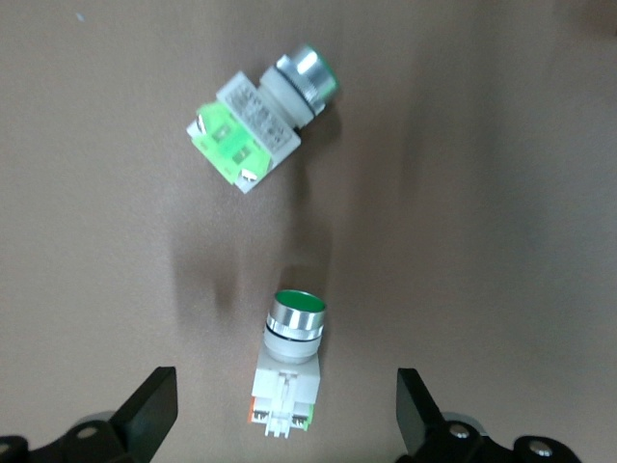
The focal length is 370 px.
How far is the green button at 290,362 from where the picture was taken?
177 millimeters.
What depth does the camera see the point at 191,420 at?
210 millimeters.
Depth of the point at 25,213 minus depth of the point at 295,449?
-38 millimeters.
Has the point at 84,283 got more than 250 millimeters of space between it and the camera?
No.
